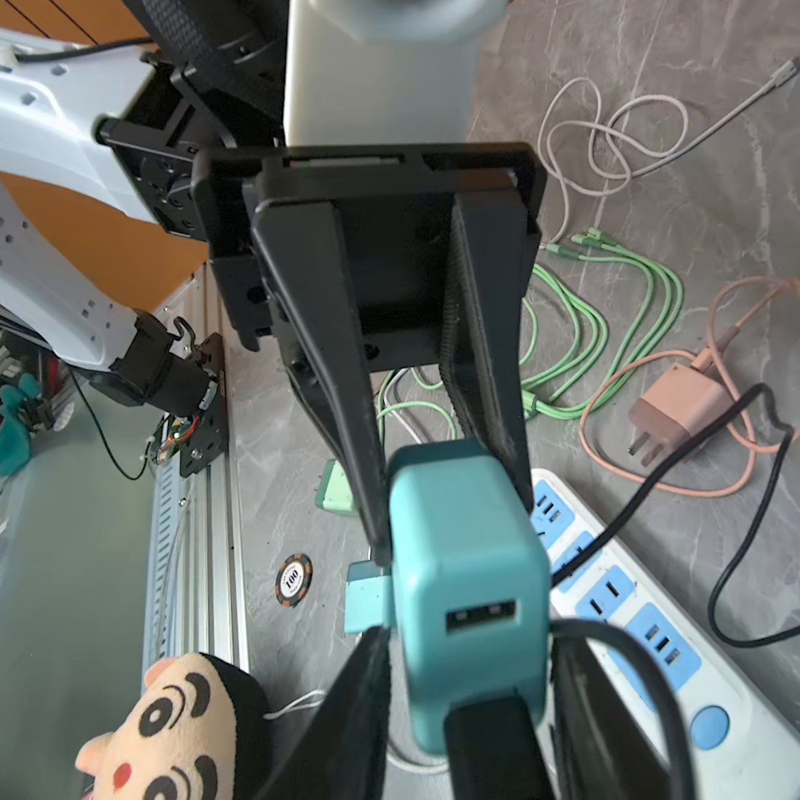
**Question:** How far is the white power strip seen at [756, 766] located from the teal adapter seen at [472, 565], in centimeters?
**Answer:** 22.1

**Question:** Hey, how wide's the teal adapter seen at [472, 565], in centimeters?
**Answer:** 2.5

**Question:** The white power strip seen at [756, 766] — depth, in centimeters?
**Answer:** 20.6

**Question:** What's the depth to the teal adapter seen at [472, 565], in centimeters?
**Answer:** 7.6

